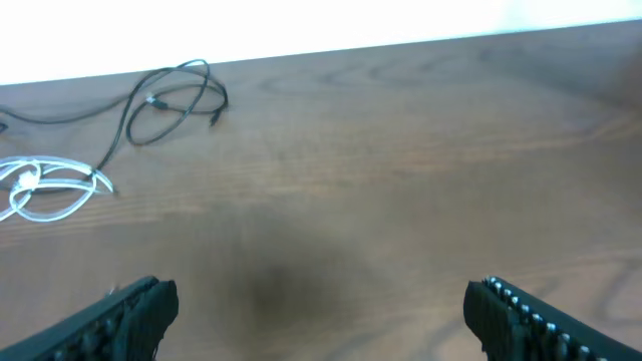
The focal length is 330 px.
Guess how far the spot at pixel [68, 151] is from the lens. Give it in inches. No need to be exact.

18 in.

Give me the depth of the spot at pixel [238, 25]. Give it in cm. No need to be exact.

58 cm.

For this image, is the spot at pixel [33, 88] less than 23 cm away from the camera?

Nope.

